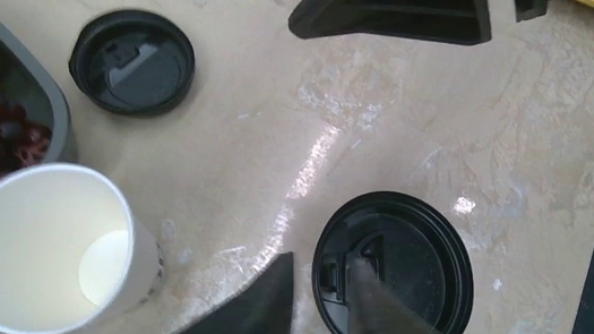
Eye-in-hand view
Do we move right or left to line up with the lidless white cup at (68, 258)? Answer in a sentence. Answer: The lidless white cup at (68, 258) lies to the gripper's left.
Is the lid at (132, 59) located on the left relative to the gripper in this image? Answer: yes
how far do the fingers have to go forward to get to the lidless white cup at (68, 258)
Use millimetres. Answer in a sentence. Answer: Counting only the direction the gripper points, the lidless white cup at (68, 258) is ahead of the jaw tips by 91 mm.
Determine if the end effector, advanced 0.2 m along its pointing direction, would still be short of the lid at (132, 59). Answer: yes
